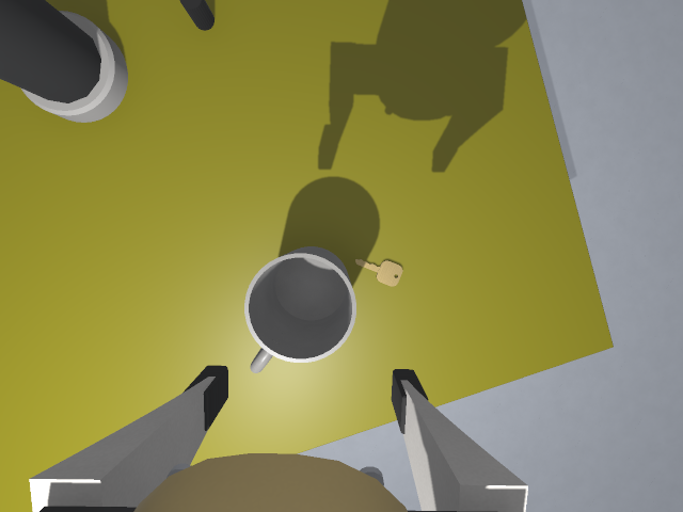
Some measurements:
From where this photo was taken, how far away is the surface at (266, 159)? -> 292 millimeters
Estimate how far the surface at (443, 45) lies from the mug at pixel (300, 307) in the physical scene. -> 295 millimeters
From this vantage point, how far off is the surface at (569, 84)? -> 1064 millimeters
Find the depth of the surface at (149, 360). -> 306 millimeters
Tell me how far into the scene the key at pixel (384, 271) sits, measured from the camera. -> 301 millimeters
please estimate depth for the cap at pixel (200, 13) -> 261 millimeters
Along the viewing direction, how far away is the mug at pixel (300, 307)? -> 301 millimeters
